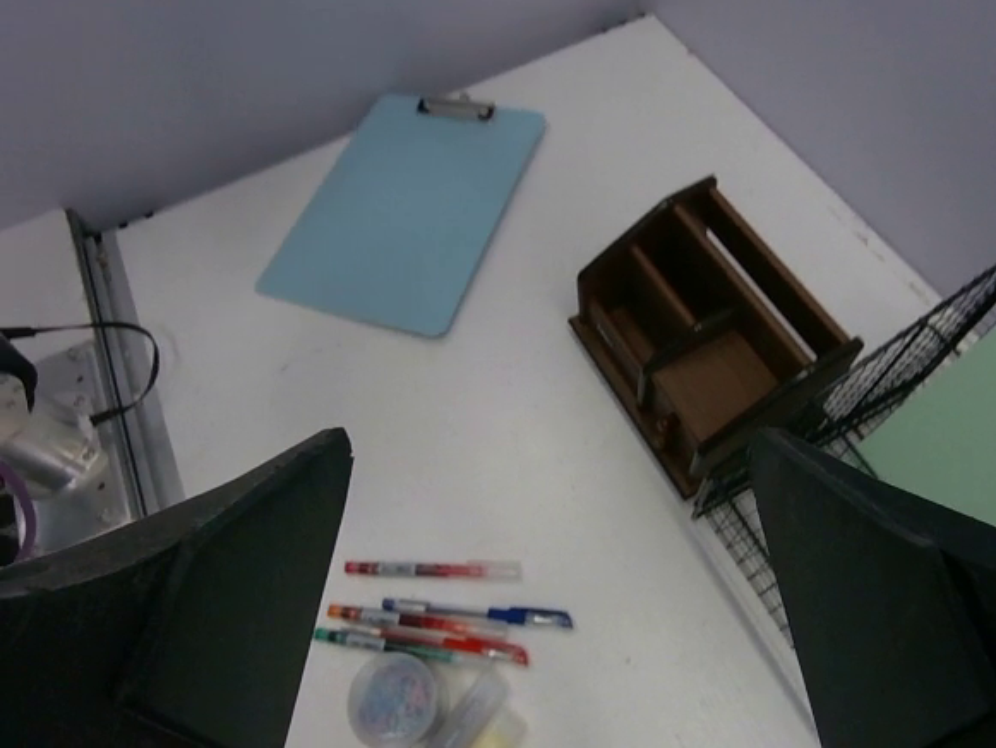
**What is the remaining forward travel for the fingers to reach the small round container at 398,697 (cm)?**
The forward offset of the small round container at 398,697 from the gripper's fingertips along the gripper's pointing direction is 4.2cm.

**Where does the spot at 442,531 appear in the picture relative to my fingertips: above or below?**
The spot at 442,531 appears below the fingertips in the picture.

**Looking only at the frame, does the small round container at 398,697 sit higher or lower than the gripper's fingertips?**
The small round container at 398,697 is lower in the frame.

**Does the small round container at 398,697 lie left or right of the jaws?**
Aligning the TCP with the small round container at 398,697 requires a shift to the left.

